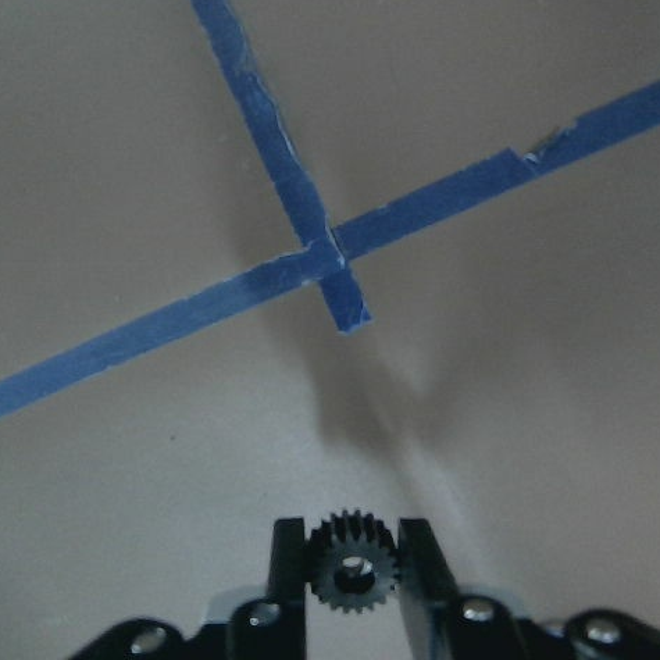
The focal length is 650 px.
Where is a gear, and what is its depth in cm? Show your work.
Location: (352, 555)
Edges: (351, 514), (355, 610)
Size in pixels = sqrt((355 - 351)^2 + (610 - 514)^2) = 96 px
True size ≈ 2.1 cm
Distance from the camera = focal length * true size / size in pixels = 650 * 2.1 / 96 = 14.2 cm
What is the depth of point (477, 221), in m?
0.169
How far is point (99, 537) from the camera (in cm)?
20.2
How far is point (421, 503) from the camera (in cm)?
18.8
